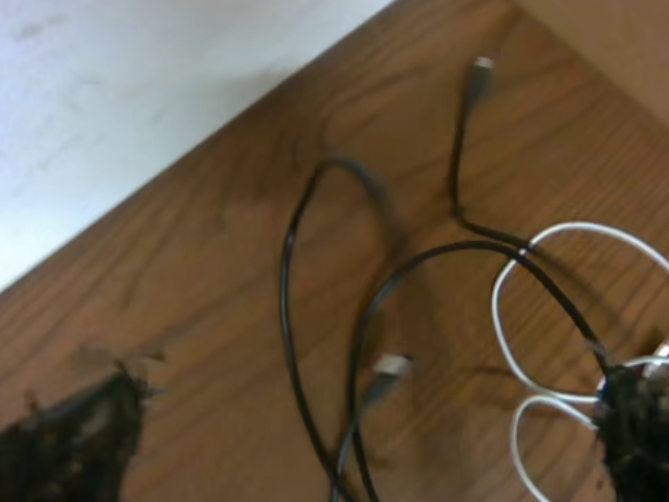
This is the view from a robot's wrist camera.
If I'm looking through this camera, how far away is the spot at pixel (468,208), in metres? 0.310
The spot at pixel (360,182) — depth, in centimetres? 32.3
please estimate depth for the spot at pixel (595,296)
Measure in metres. 0.285
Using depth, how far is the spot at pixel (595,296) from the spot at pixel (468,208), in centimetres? 9.7
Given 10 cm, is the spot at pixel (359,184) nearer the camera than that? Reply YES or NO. NO
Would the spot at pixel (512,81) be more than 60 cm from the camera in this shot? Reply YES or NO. NO
